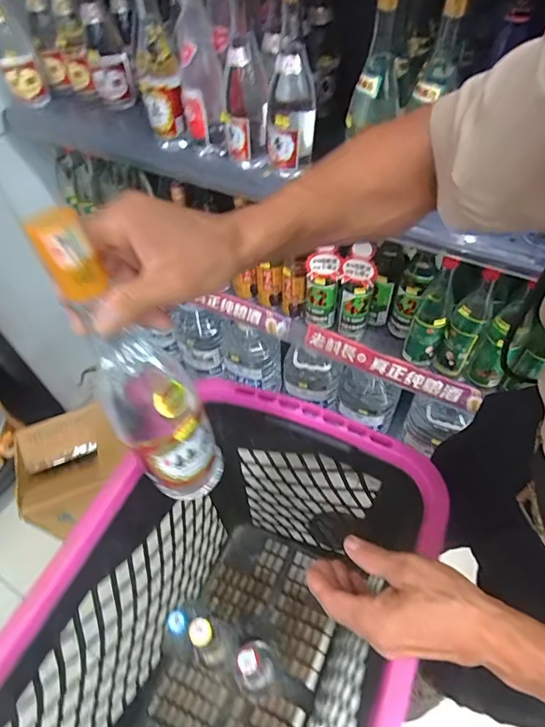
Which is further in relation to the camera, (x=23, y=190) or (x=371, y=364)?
(x=23, y=190)

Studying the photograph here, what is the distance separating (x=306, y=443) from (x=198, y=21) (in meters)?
0.665

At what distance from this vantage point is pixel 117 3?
838mm

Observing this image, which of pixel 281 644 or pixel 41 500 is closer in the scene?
pixel 281 644

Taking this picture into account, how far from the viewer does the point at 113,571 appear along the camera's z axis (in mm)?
536

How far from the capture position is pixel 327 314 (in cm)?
92.2

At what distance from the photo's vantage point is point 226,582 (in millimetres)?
858

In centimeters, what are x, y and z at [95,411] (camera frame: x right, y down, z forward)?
(-48.2, 13.2, 116.6)

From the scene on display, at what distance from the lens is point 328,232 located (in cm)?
34.7

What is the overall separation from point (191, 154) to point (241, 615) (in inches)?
34.56

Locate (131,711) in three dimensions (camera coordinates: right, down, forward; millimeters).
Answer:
(-228, 564, 678)

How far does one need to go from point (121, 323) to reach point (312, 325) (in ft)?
2.306

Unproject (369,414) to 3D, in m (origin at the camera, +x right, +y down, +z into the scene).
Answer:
(0.229, 0.121, 1.019)

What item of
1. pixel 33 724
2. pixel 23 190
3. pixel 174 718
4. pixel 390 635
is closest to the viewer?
pixel 390 635

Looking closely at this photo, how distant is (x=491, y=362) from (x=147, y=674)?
0.806m

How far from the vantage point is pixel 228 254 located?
0.280 metres

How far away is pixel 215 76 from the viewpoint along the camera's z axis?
2.347ft

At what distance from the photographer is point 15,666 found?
41.6 centimetres

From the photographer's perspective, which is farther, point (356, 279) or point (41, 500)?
point (41, 500)

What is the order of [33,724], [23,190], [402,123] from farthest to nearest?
[23,190] → [33,724] → [402,123]

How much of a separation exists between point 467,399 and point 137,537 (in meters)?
0.649

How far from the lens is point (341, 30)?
0.786m

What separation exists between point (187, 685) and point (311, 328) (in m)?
0.723
